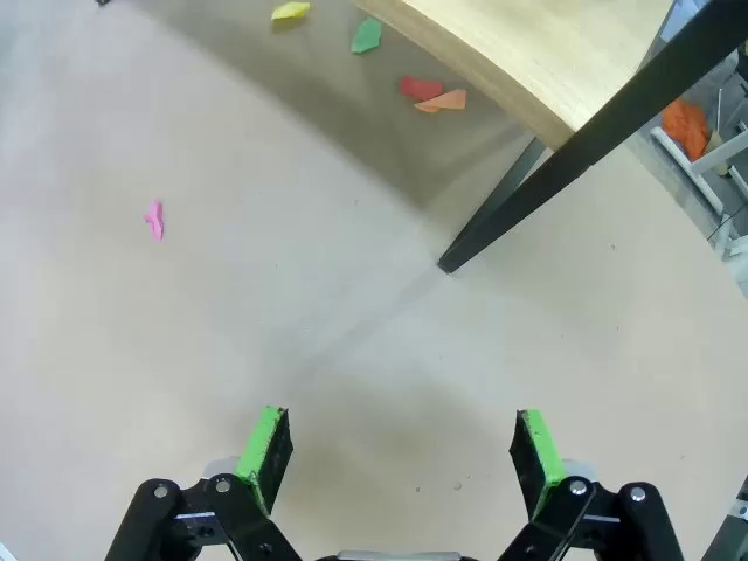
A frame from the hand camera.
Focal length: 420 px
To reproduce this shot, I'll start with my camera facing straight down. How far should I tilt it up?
Approx. 12°.

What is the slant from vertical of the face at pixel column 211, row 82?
Approx. 90°.

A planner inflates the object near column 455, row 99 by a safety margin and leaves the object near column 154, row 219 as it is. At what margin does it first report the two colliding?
Approx. 7.5 inches.

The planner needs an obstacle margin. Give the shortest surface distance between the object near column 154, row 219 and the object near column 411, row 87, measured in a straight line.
Approx. 7.3 inches.

